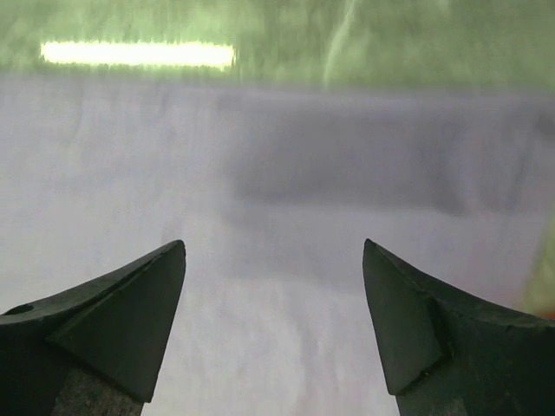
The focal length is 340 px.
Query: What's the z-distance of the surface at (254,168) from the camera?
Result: 17.2 cm.
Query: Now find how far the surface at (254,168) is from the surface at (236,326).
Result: 10.8 cm.
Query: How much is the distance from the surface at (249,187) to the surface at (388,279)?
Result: 9.1 cm.
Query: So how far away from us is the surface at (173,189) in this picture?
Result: 18.0 cm.
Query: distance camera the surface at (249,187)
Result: 17.7 cm.
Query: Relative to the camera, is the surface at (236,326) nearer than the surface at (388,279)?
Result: No.
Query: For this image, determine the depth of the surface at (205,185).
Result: 17.8 cm.
